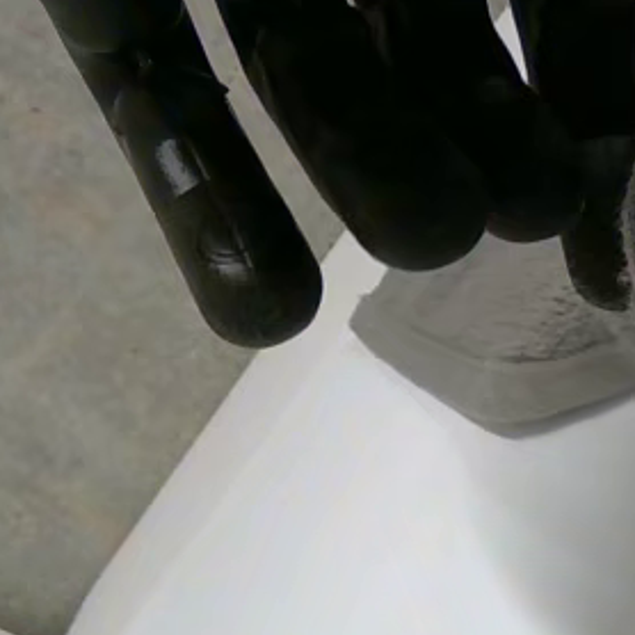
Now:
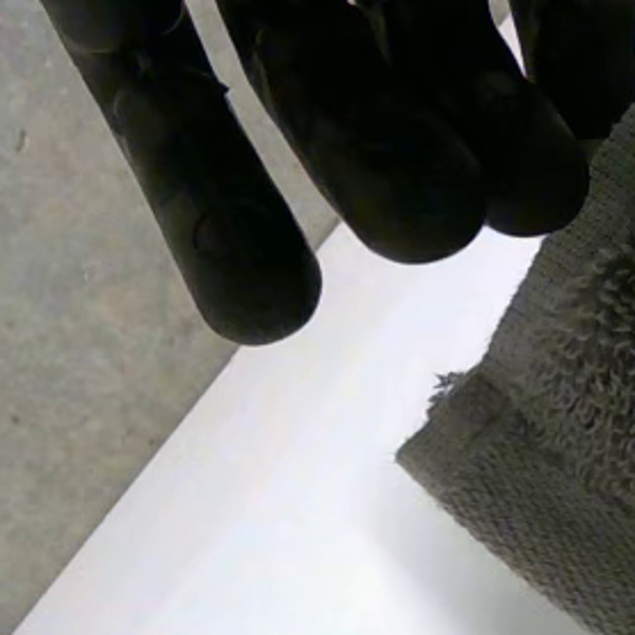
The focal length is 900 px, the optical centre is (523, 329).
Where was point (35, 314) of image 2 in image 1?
[145, 270]
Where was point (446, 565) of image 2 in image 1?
[399, 417]
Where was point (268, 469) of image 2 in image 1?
[311, 375]
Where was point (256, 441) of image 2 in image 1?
[306, 357]
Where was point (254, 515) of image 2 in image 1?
[300, 406]
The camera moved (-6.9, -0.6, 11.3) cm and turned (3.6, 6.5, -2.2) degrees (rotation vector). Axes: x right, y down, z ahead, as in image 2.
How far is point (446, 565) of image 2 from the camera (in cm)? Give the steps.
Match in image 1: (399, 417)
Lens distortion: small
With the camera's turn undone = (399, 417) rotated by (-3.6, -6.5, 2.2) degrees = (287, 470)
Disparity in x = 287 − 446 = -159 px
Pixels from centre = 287 − 523 = -236 px
Depth = (focal length × move right − pixels from centre × move ahead) ÷ disparity = (900 × (-6.9) − (-236) × 11.3) ÷ (-159) = (-6210 − (-2666.8)) ÷ (-159) = -3543.2 ÷ (-159) = 22.3 cm
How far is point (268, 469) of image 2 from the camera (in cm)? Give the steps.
Match in image 1: (311, 375)
Lens distortion: small
With the camera's turn undone = (311, 375) rotated by (-3.6, -6.5, 2.2) degrees = (196, 424)
Disparity in x = 196 − 268 = -72 px
Pixels from centre = 196 − 523 = -327 px
Depth = (focal length × move right − pixels from centre × move ahead) ÷ disparity = (900 × (-6.9) − (-327) × 11.3) ÷ (-72) = (-6210 − (-3695.1)) ÷ (-72) = -2514.9 ÷ (-72) = 34.9 cm
